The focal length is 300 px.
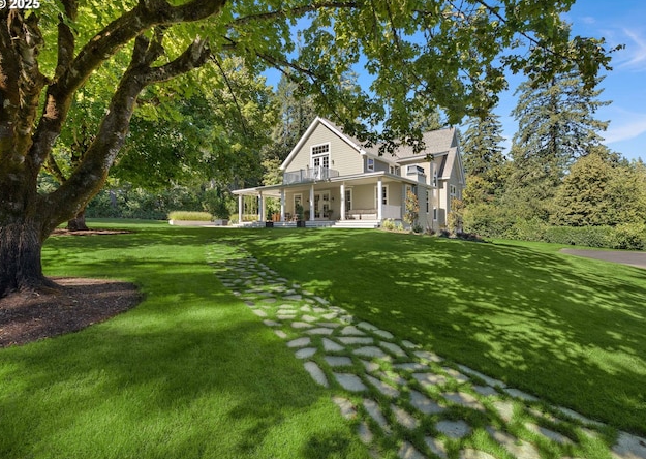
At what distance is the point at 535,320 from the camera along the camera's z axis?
16.5ft

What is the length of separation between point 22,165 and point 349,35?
6426 mm

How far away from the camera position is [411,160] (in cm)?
2617

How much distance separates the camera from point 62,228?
15.4 meters

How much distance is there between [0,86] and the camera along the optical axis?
4.15m

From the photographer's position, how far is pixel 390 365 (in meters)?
3.29

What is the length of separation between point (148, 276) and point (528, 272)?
1002 cm

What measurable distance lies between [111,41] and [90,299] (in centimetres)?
385

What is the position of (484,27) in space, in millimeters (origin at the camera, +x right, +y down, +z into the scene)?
(2333, -2927, 4287)

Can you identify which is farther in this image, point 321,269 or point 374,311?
point 321,269

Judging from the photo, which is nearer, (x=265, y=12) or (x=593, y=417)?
(x=593, y=417)

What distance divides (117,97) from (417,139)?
215 inches

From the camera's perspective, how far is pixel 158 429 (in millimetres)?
2085

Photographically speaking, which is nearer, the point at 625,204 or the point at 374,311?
the point at 374,311

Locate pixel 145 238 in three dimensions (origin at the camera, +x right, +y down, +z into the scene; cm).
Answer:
(-775, 38, 1290)

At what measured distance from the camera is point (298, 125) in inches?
1886

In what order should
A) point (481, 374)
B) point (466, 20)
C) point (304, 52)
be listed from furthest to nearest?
point (304, 52), point (466, 20), point (481, 374)

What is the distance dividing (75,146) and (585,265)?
21.3 m

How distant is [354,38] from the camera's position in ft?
22.2

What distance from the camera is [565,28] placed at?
405 centimetres

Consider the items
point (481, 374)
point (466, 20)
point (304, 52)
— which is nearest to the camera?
point (481, 374)

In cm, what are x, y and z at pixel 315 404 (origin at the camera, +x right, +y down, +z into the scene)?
(-6, 148, 250)

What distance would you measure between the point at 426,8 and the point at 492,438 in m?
5.38
